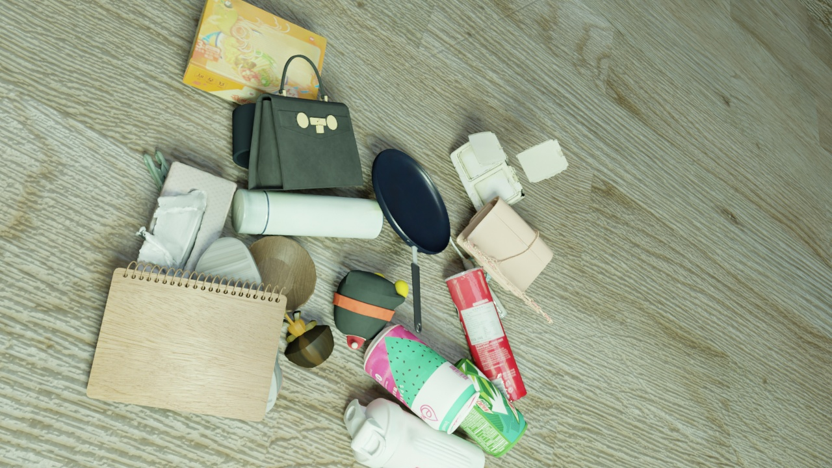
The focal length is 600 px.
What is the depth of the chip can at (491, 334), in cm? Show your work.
Edge pixels: (464, 270), (510, 400)
Actual size across the view ~ 23.7 cm
Size in the image = sqrt((510 - 464)**2 + (400 - 270)**2) = 138 px
Distance from the camera = focal length * actual size / size in the image = 600 * 23.7 / 138 = 103.0 cm
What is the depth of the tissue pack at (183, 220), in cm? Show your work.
Edge pixels: (197, 168), (160, 266)
Actual size across the view ~ 14.0 cm
Size in the image = sqrt((197 - 160)**2 + (266 - 168)**2) = 105 px
Distance from the camera = focal length * actual size / size in the image = 600 * 14.0 / 105 = 80.0 cm
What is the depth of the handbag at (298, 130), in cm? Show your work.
Edge pixels: (299, 54), (299, 190)
Actual size across the view ~ 20.3 cm
Size in the image = 190 - 54 = 136 px
Distance from the camera = focal length * actual size / size in the image = 600 * 20.3 / 136 = 89.6 cm
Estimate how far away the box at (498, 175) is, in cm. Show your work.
Edge pixels: (452, 164), (567, 164)
Actual size across the view ~ 20.8 cm
Size in the image = 567 - 452 = 115 px
Distance from the camera = focal length * actual size / size in the image = 600 * 20.8 / 115 = 108.5 cm
